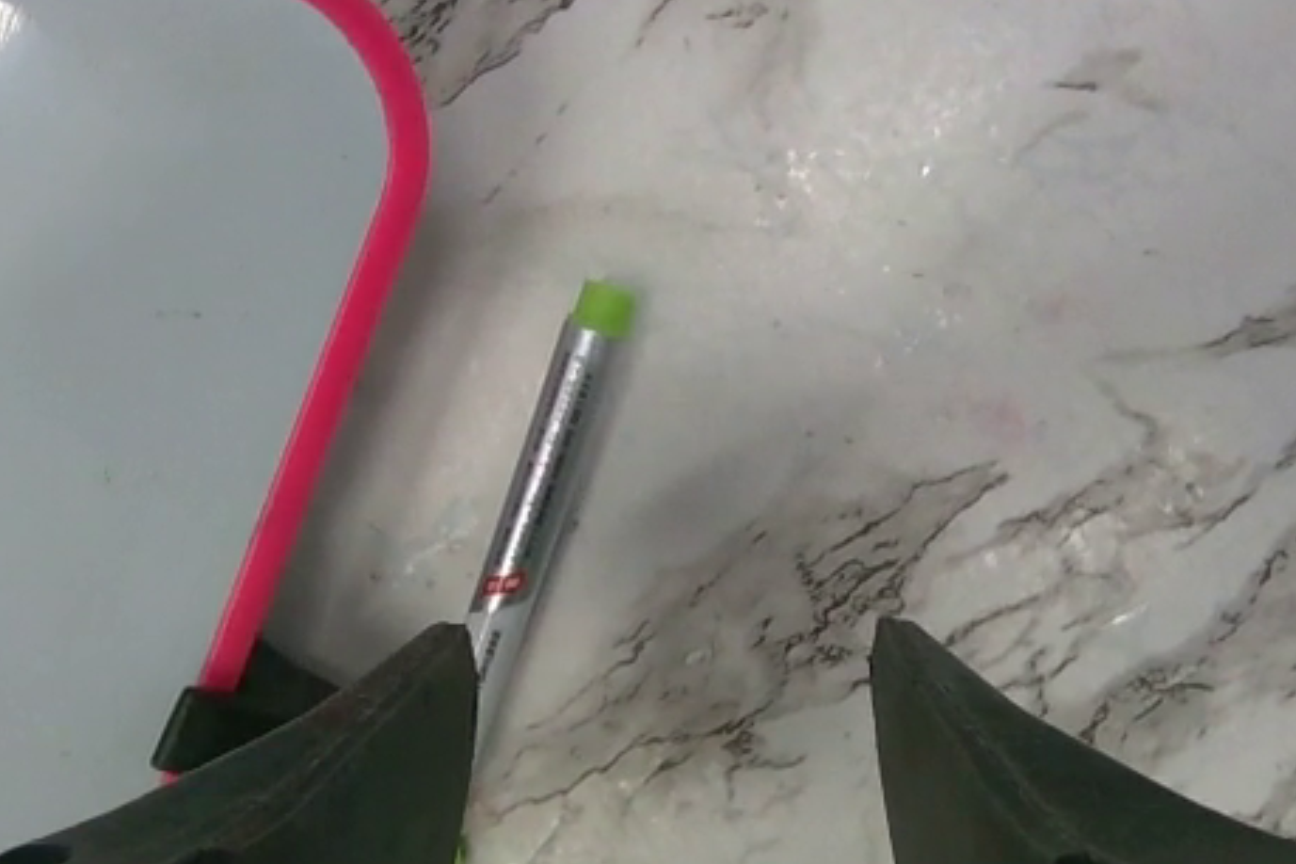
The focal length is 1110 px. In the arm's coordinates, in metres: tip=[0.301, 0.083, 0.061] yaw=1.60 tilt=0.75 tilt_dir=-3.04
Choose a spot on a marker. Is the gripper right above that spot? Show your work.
Marker: pixel (554, 456)
Where the gripper would land: (699, 583)
Error right in the image ~ -0.023 m
Error up in the image ~ 0.024 m
Image right, in the arm's axes = (cos(yaw), sin(yaw)) = (cos(1.60), sin(1.60)) = (-0.029, 1.000)
Image up, in the arm's axes = (-sin(yaw), cos(yaw)) = (-1.000, -0.029)
Move = error right * image right + error up * image up = -0.023 * (-0.029, 1.000) + 0.024 * (-1.000, -0.029) = (-0.023, -0.024) m
Target = tip + move = (0.301, 0.083) + (-0.023, -0.024) = (0.278, 0.059) m
Length of the move = sqrt((-0.023)**2 + (-0.024)**2) = 0.033 m
Lined up (within 0.02 m)? 0.033 >= 0.02, so no
